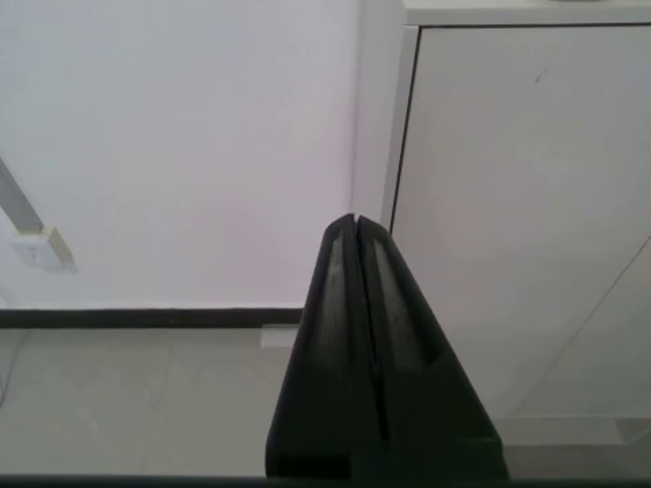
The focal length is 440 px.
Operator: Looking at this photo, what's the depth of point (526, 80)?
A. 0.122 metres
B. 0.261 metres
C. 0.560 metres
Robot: B
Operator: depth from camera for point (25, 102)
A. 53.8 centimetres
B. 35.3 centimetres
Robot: A
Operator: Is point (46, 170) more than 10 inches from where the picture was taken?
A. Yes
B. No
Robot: A
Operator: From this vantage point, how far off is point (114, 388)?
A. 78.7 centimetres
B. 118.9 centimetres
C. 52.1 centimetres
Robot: A
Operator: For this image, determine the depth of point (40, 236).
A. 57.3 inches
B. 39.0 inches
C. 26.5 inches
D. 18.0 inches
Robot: C
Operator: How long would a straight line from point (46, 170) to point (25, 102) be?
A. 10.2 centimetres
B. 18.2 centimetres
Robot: A
